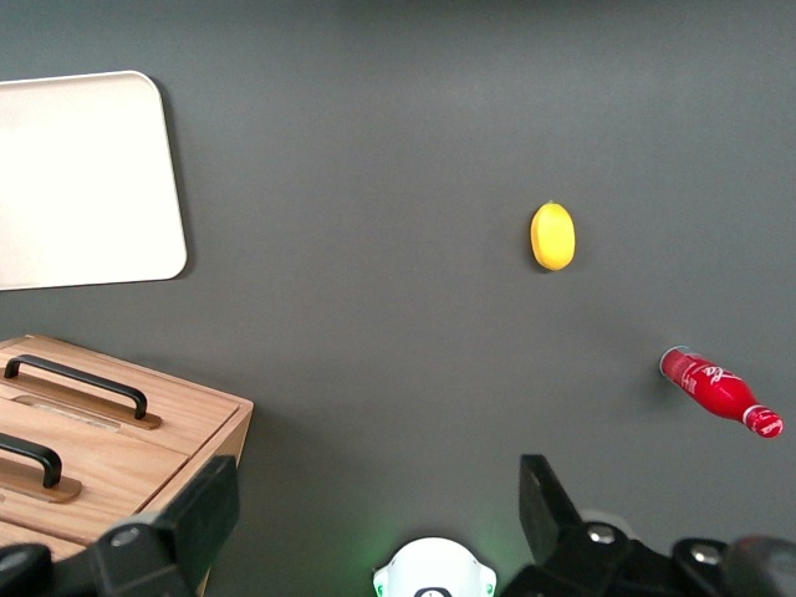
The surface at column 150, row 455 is 17.9 cm above the table.
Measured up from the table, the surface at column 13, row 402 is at 16.1 cm.
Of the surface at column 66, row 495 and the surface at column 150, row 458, the surface at column 150, row 458 is lower.
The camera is 63.6 cm above the table.
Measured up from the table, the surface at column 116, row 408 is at 12.2 cm.
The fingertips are 49.5 cm off the table.
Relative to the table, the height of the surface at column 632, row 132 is 0.0 cm.
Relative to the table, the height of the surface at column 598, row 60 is 0.0 cm.
